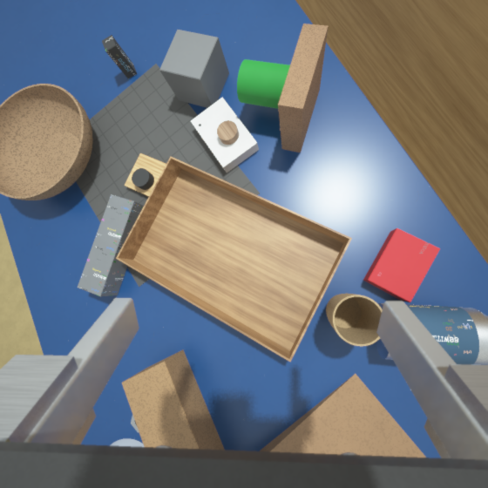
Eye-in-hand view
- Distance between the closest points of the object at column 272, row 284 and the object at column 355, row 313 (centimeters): 1
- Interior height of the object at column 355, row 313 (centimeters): 7
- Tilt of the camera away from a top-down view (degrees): 13
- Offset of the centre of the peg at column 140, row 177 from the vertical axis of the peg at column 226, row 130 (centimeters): 14
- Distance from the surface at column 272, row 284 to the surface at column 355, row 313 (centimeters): 10
